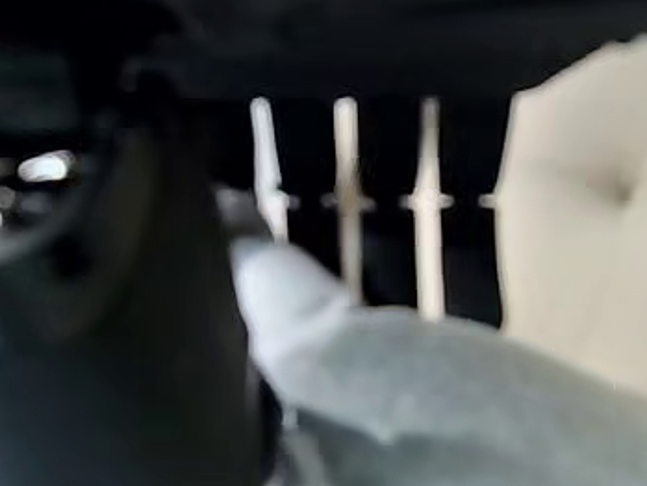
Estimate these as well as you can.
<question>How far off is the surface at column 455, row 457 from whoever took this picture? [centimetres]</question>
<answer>Roughly 8.4cm from the viewpoint.</answer>
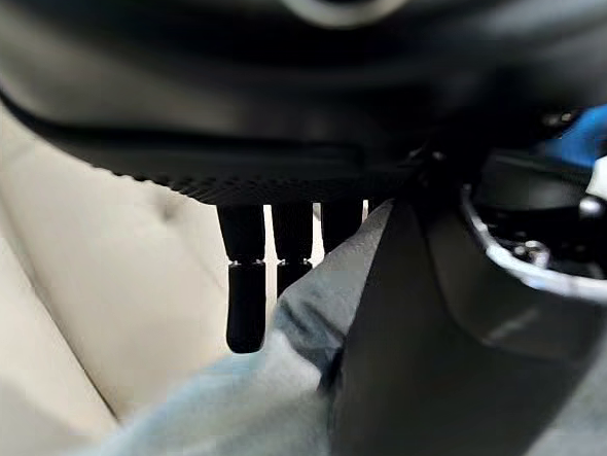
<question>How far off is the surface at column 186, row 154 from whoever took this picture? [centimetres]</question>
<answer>Roughly 6.3cm from the viewpoint.</answer>
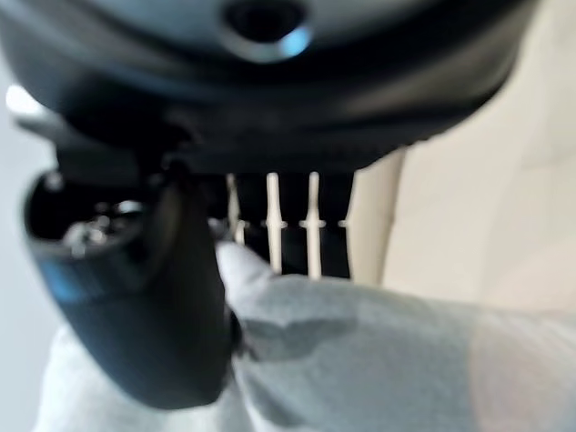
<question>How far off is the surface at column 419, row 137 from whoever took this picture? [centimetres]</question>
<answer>Roughly 6.4cm from the viewpoint.</answer>
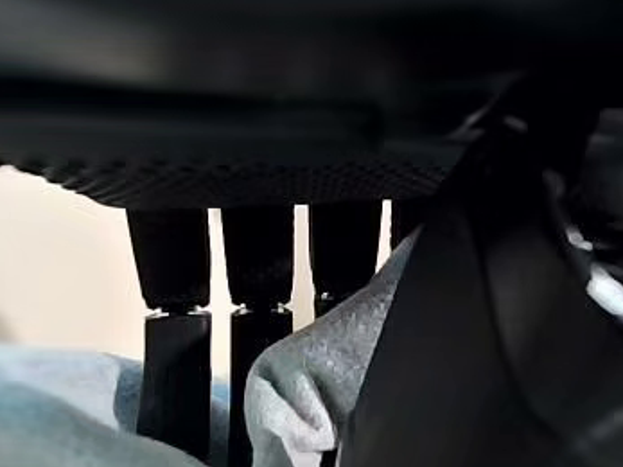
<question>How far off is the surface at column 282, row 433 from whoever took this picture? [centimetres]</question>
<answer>Roughly 8.7cm from the viewpoint.</answer>
